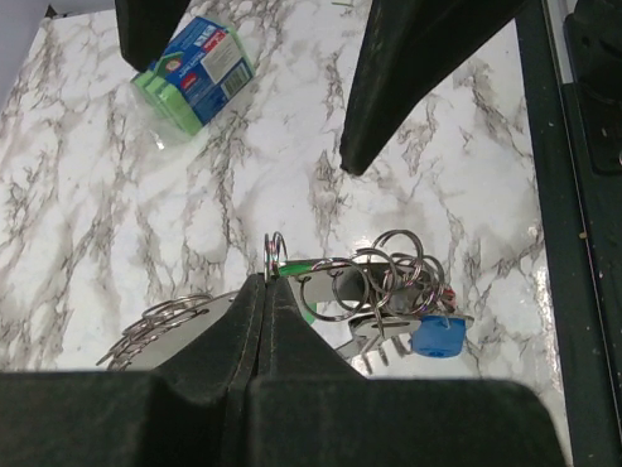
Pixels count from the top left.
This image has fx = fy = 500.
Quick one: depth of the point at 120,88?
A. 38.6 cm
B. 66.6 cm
B

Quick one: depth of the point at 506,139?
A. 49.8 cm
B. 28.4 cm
A

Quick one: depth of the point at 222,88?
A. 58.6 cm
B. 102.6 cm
A

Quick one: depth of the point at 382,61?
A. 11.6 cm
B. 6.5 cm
A

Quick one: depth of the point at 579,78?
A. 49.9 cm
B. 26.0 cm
A

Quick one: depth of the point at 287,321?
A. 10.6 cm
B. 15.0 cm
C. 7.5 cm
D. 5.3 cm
A

